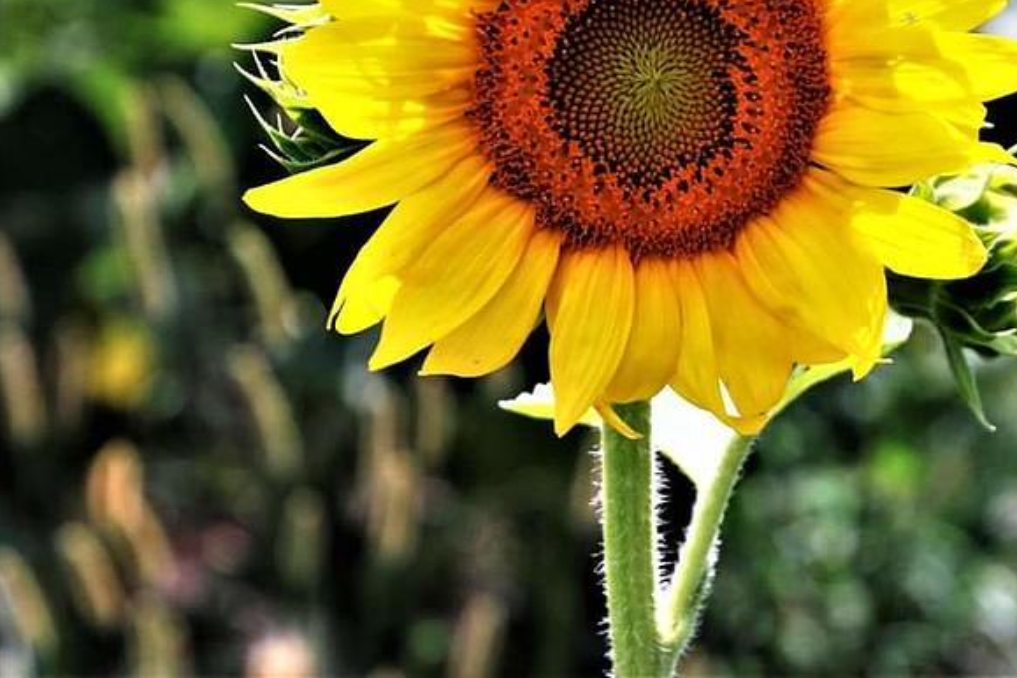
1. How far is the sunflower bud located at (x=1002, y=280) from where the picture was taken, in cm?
55.0 centimetres
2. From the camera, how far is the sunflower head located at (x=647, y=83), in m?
0.557 metres
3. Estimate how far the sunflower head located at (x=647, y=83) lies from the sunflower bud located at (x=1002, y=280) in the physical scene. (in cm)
7.5 centimetres
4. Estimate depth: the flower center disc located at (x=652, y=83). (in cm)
55.8 centimetres
